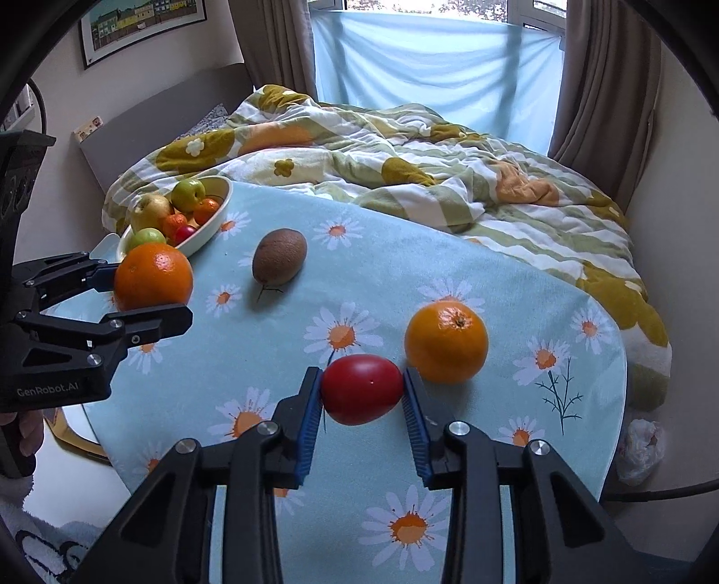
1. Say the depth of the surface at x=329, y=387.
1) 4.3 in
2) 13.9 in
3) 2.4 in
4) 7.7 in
1) 4.3 in
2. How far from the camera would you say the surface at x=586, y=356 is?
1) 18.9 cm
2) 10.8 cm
1) 18.9 cm
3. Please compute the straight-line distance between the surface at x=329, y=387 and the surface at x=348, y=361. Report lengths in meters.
0.014 m.
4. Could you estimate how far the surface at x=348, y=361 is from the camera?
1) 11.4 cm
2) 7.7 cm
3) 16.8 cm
1) 11.4 cm
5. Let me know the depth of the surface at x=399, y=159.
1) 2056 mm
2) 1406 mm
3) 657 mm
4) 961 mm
3) 657 mm
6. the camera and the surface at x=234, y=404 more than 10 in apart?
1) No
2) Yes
1) No
